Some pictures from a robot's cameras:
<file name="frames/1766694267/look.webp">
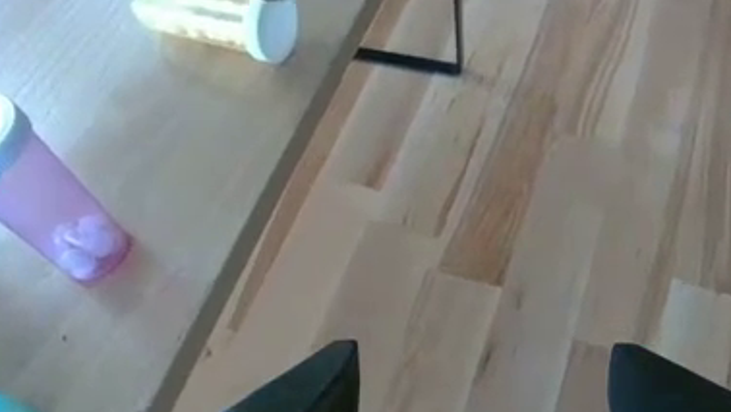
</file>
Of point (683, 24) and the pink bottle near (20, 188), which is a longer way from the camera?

point (683, 24)

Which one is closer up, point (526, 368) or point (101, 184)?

point (101, 184)

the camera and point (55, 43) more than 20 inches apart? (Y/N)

N

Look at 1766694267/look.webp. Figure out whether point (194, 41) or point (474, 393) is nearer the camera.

point (194, 41)

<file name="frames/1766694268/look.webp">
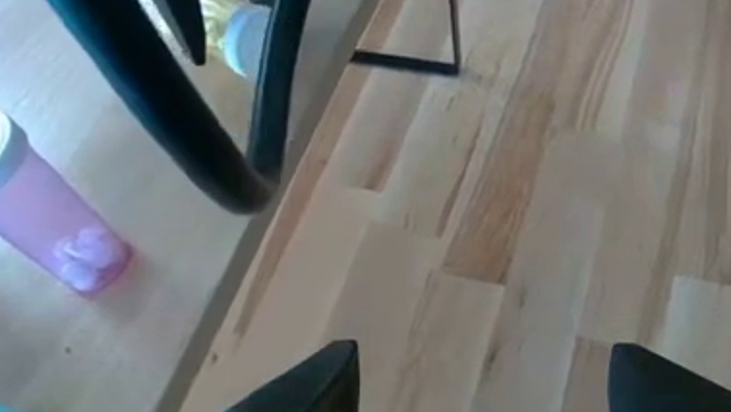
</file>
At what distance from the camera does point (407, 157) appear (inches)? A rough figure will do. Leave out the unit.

16

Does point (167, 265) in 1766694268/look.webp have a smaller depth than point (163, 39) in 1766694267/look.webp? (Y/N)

Y

